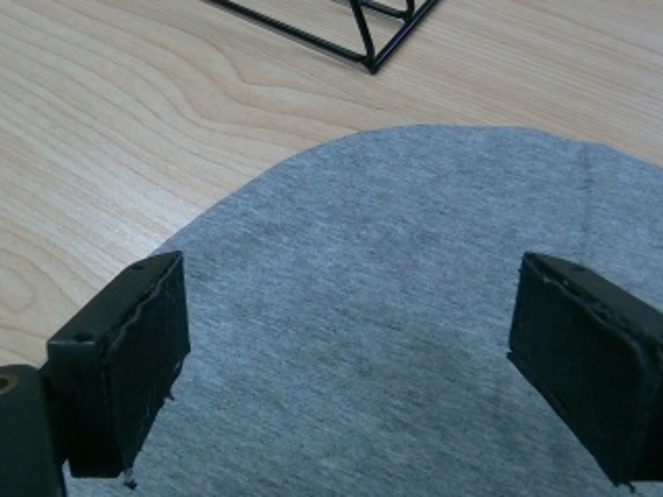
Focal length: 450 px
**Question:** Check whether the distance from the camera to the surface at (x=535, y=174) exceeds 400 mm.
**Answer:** No

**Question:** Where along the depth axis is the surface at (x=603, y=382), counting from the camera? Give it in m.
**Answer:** Approx. 0.073 m

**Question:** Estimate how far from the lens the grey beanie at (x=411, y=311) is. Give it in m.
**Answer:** Approx. 0.140 m

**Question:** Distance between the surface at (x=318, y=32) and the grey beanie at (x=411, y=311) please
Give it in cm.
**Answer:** Approx. 13.8 cm

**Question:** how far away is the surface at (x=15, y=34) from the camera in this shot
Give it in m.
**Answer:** Approx. 0.208 m

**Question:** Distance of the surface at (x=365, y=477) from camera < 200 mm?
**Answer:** Yes

